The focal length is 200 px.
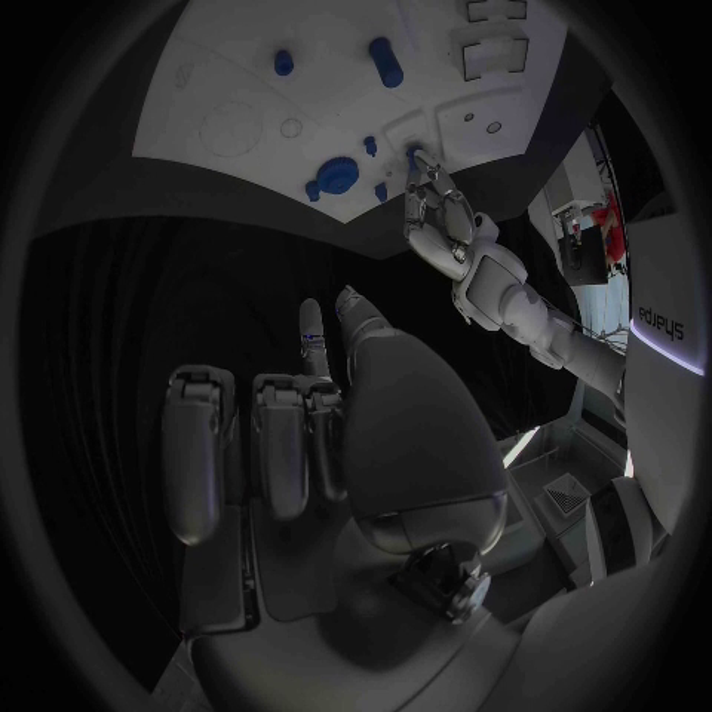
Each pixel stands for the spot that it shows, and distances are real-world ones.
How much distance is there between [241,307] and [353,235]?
50.6 cm

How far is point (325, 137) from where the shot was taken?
177mm

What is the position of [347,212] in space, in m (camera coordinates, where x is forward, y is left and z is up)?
(0.375, 0.007, 0.238)

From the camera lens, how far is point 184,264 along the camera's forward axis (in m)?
0.588

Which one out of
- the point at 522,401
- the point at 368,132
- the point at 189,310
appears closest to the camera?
the point at 368,132

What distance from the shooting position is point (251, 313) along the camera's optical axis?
2.446 ft

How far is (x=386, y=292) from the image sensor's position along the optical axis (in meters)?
1.034

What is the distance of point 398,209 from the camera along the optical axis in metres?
0.413

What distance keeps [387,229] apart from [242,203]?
1.332 feet

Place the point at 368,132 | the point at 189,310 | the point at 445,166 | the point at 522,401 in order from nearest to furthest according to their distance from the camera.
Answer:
1. the point at 368,132
2. the point at 445,166
3. the point at 189,310
4. the point at 522,401

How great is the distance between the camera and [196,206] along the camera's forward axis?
20.2 cm

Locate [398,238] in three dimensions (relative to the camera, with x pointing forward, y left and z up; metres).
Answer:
(0.626, -0.161, 0.321)

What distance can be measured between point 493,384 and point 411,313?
623 mm

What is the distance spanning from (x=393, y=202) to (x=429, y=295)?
0.722 metres

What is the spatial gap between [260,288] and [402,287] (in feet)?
2.318

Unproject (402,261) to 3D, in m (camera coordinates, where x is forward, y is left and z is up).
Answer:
(1.009, -0.277, 0.404)

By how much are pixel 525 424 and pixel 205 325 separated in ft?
6.062

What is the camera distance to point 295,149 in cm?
18.2

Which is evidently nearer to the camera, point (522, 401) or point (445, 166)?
point (445, 166)

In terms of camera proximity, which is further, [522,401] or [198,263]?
[522,401]

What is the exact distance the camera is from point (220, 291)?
67.6 centimetres

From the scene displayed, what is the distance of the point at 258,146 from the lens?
15.7 centimetres
